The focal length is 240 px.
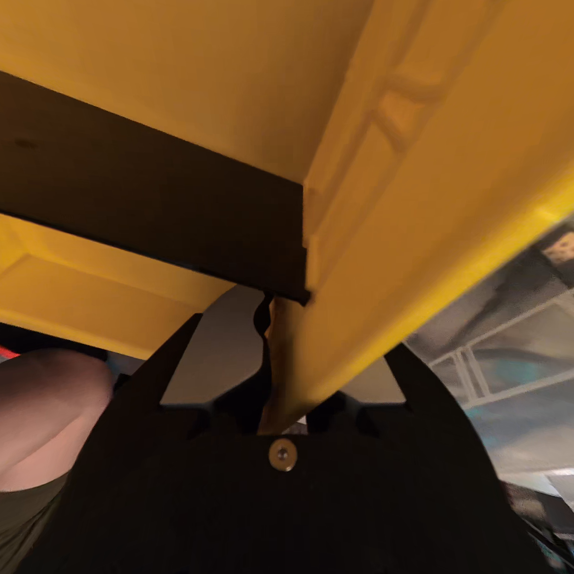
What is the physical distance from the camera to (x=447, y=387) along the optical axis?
11.6cm

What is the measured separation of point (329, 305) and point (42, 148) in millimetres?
108

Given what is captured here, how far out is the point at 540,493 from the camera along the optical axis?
2.926 m

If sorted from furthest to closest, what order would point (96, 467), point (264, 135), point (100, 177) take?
point (264, 135) → point (100, 177) → point (96, 467)

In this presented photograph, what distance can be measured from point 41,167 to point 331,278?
0.097m

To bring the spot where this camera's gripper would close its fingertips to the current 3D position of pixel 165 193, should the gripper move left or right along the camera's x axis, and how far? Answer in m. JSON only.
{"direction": "left", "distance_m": 0.041}

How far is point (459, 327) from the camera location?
0.126 meters

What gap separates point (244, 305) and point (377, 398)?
60 mm

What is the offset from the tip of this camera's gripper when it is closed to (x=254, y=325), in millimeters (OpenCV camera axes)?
(-11, 21, -54)

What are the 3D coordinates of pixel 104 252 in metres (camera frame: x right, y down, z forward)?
(-0.134, -0.026, 0.176)

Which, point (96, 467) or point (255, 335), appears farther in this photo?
point (255, 335)

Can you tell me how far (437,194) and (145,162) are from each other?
0.100 meters

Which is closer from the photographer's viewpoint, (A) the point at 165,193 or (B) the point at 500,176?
(B) the point at 500,176

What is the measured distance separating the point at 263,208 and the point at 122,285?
0.166 m

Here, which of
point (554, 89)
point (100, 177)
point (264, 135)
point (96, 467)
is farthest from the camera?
point (264, 135)

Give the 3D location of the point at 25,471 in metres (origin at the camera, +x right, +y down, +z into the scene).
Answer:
(-0.288, 0.204, 0.265)

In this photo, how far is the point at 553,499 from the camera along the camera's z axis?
2818 millimetres

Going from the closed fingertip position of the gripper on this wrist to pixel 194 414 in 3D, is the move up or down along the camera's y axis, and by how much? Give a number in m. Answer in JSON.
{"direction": "down", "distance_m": 0.039}

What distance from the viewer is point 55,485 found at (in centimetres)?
29.8

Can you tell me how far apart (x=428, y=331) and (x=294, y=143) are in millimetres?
129

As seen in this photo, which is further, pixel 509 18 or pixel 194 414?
pixel 194 414

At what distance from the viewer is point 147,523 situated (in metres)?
0.041

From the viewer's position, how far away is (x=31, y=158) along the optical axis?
7.7 centimetres

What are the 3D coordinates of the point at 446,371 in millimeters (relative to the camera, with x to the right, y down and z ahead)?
(80, 42, 121)

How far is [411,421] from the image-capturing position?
2.36 inches

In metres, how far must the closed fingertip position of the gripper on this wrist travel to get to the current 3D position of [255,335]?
0.065

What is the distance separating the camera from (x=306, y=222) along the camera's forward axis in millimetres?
100
